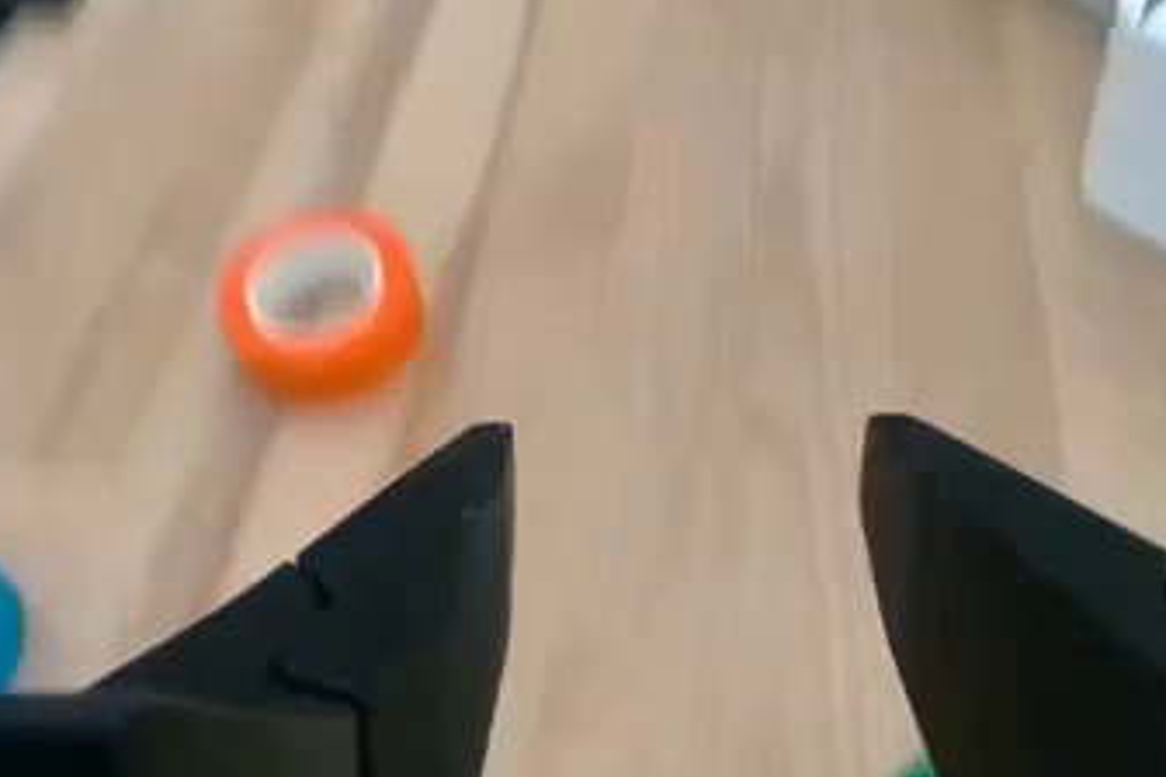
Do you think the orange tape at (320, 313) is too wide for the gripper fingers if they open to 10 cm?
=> Nope
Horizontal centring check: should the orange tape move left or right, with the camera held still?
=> right
